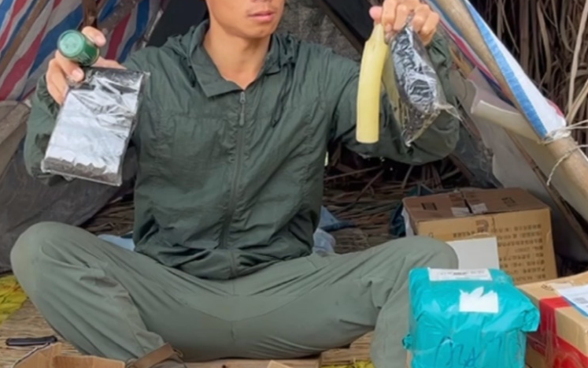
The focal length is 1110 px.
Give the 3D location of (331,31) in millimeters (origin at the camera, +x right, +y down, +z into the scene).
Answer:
(171, -695, 5088)

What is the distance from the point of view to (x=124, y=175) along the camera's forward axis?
3.06 metres

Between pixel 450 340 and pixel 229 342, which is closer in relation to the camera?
pixel 450 340

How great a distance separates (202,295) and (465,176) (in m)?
2.14

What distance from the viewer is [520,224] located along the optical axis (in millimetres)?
3501

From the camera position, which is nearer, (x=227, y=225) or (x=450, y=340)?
(x=450, y=340)

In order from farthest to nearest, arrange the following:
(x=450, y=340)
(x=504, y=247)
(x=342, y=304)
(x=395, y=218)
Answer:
(x=395, y=218)
(x=504, y=247)
(x=342, y=304)
(x=450, y=340)

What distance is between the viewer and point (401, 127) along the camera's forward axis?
2697 millimetres

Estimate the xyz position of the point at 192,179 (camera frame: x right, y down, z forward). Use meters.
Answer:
(-0.28, -0.01, 3.02)

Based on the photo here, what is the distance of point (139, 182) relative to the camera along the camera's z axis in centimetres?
310

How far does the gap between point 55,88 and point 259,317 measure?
0.83m

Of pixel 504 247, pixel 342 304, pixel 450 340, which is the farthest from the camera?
pixel 504 247

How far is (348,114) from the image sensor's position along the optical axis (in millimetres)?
3010

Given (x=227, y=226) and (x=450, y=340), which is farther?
(x=227, y=226)

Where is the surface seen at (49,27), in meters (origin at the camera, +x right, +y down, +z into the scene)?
(-0.80, -0.51, 3.61)

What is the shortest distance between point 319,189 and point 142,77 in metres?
0.73

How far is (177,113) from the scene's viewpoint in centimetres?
295

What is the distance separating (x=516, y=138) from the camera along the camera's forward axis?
3.24m

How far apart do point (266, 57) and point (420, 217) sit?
0.87 metres

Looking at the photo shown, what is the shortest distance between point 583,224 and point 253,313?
1.22 metres

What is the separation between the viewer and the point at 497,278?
2.23 meters

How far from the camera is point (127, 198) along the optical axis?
5.03 metres

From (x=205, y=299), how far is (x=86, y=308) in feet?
1.04
